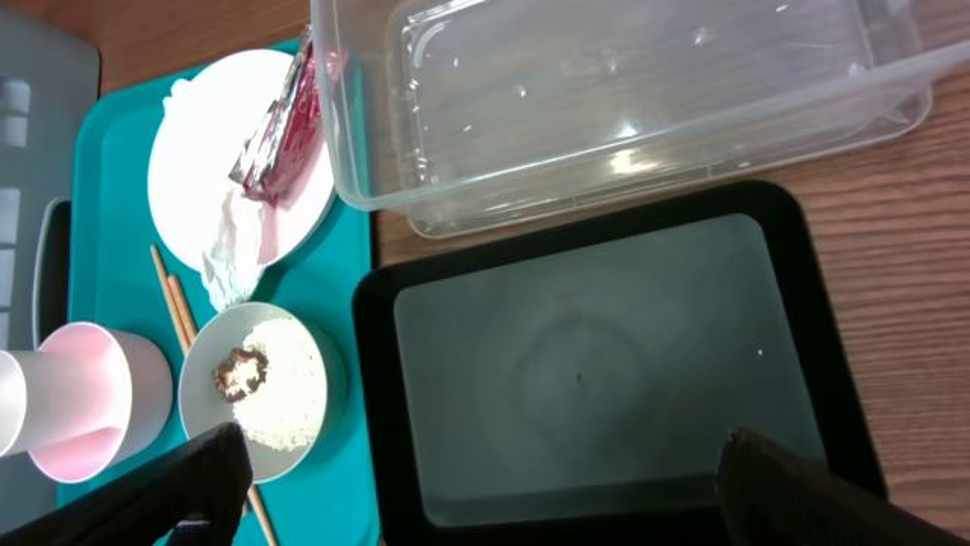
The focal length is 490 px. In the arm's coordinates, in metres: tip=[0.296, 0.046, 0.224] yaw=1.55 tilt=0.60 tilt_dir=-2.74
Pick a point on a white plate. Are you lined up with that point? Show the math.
White plate: at (217, 105)
Going straight down, the gripper lands at: (578, 365)
Error right in the picture ≈ -0.296 m
Error up in the picture ≈ 0.209 m
Picture right, in the arm's axes = (cos(yaw), sin(yaw)) = (cos(1.55), sin(1.55)) = (0.021, 1.000)
Picture up, in the arm's axes = (-sin(yaw), cos(yaw)) = (-1.000, 0.021)
Move = error right × picture right + error up × picture up = -0.296 × (0.021, 1.000) + 0.209 × (-1.000, 0.021) = (-0.215, -0.292) m
Target = tip + move = (0.296, 0.046) + (-0.215, -0.292) = (0.081, -0.246) m
Distance to move = √((-0.215)² + (-0.292)²) = 0.363 m
Lined up (within 0.02 m)? 0.363 ≥ 0.02, so no
